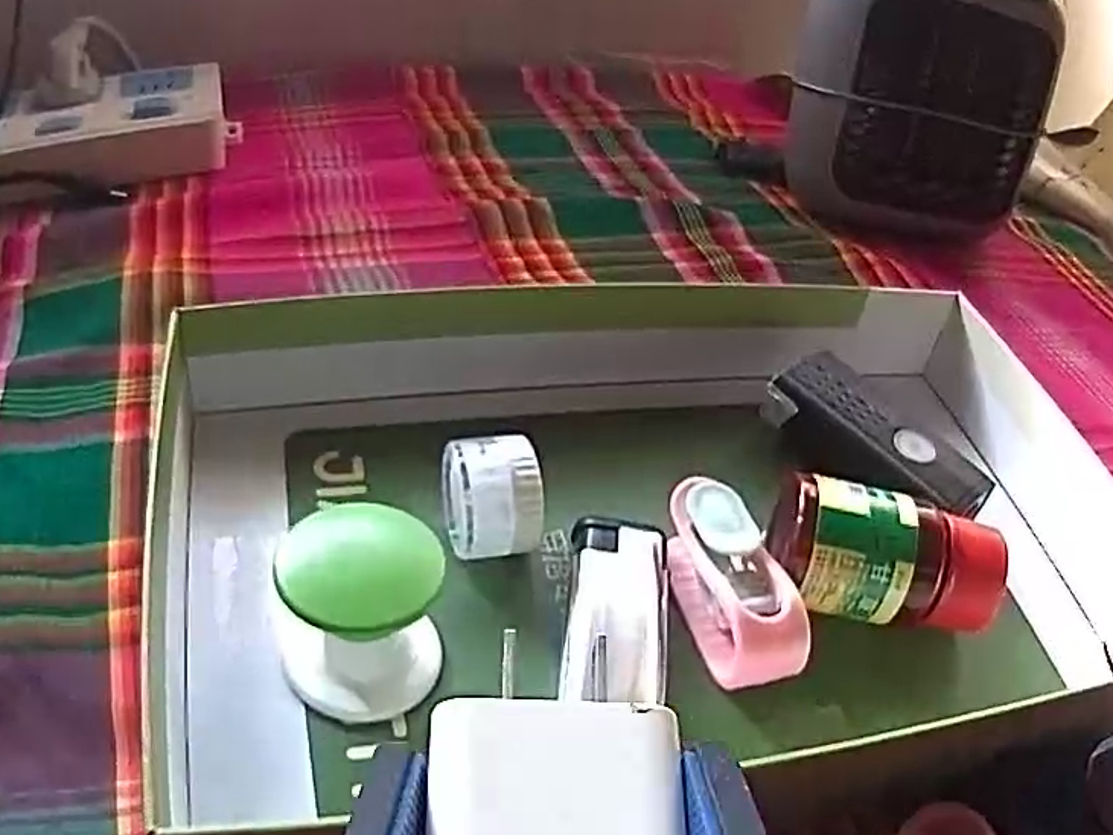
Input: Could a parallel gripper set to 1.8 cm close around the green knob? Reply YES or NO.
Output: NO
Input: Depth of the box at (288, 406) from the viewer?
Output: 25.1 cm
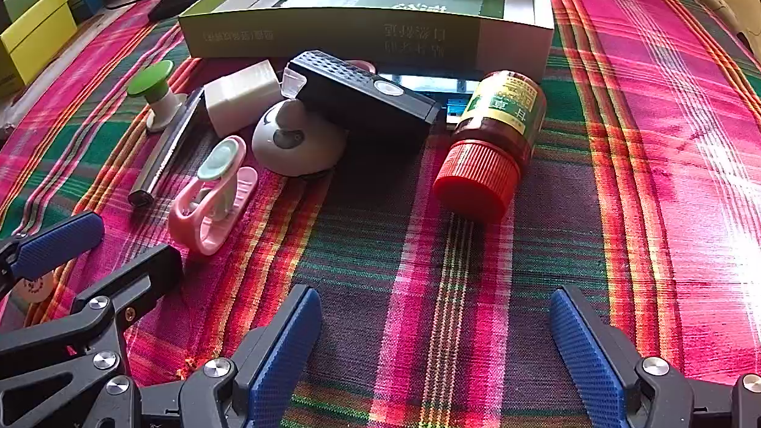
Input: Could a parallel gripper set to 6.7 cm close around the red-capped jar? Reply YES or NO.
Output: YES
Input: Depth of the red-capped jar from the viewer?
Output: 12.8 cm
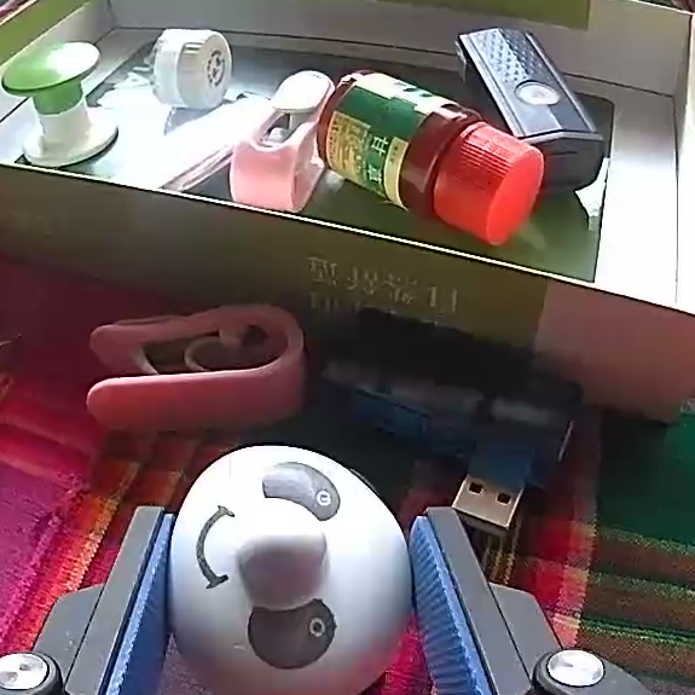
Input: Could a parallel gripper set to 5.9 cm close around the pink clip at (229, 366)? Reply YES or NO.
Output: YES
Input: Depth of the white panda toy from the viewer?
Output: 10.1 cm
